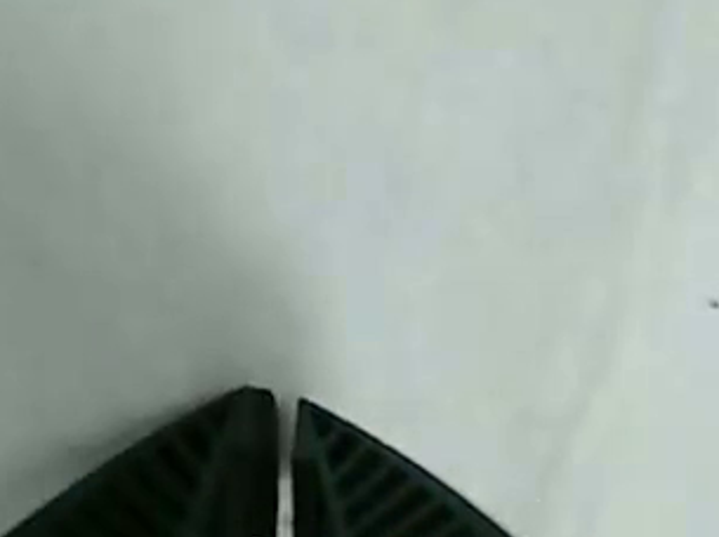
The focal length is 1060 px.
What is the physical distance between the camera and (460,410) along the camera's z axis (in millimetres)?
127

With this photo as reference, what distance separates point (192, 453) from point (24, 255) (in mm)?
28

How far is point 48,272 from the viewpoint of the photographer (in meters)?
0.12

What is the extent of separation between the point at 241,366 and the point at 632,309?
1.86 inches

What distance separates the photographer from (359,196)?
0.12 metres

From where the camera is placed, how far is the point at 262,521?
120 mm

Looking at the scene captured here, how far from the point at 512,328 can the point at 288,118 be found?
0.04 metres

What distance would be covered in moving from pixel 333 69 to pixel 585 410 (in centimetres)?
5.1

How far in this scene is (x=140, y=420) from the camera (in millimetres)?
120

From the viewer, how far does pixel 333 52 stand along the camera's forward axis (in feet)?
0.38

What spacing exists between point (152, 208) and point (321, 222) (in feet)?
0.06

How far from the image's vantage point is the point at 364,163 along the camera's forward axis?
0.12 meters

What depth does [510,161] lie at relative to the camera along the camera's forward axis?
12.3 cm

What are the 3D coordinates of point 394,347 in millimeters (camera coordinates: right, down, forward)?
(4, 9, 124)

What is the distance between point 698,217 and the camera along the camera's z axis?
128 mm

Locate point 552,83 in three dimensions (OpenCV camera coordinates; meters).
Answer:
(0.022, -0.021, 0.122)

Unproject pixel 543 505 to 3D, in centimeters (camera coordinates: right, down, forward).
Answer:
(2.2, 2.9, 13.1)

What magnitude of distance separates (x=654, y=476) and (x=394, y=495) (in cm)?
4.2
